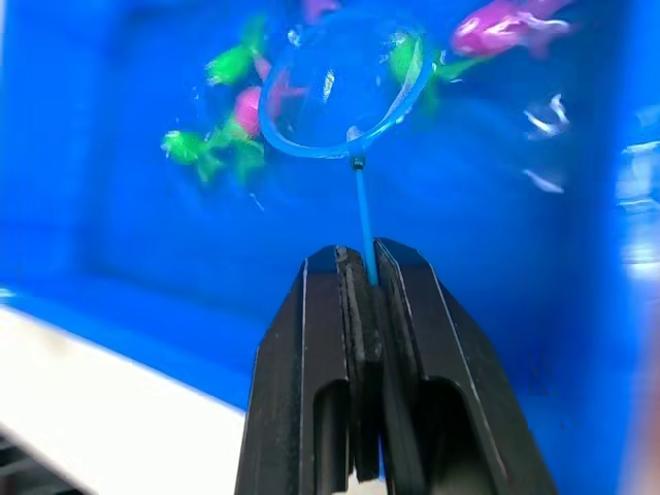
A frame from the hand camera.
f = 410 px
* **range to pixel (x=363, y=432):** 6.2 centimeters
* **est. distance pixel (x=323, y=315) to pixel (x=166, y=136):** 19.4 centimeters
* **pixel (x=305, y=306) depth estimate:** 6.8 centimeters
* **pixel (x=166, y=136) camera depth:** 22.3 centimeters
* **pixel (x=323, y=23)–pixel (x=428, y=326) distance:** 14.1 centimeters
* **pixel (x=428, y=326) distance to camera:** 6.3 centimeters
